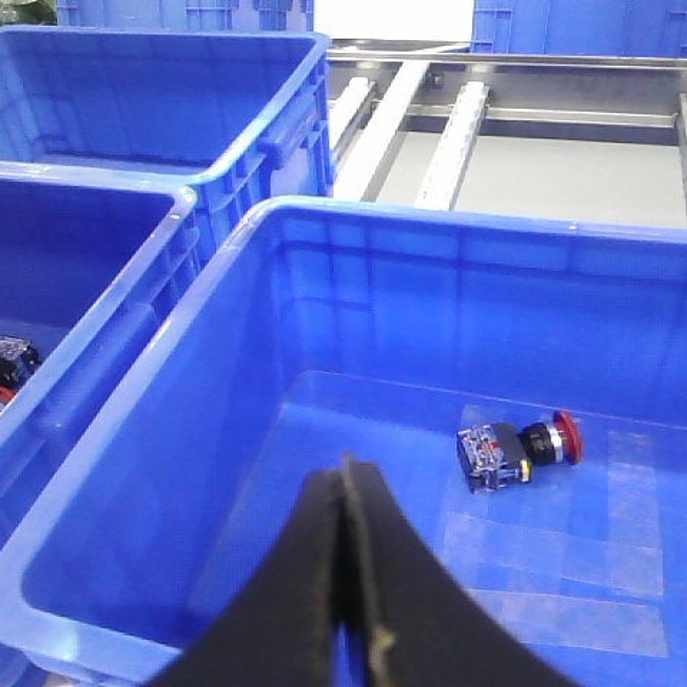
Is there more horizontal room between the red button at (520,445) and the left edge of the photo than between it and the right edge?
(A) yes
(B) no
=> A
Suppose the image were accidentally flipped left-to-right. On which side of centre would the red button at (520,445) then be, left or right?
(A) left
(B) right
=> A
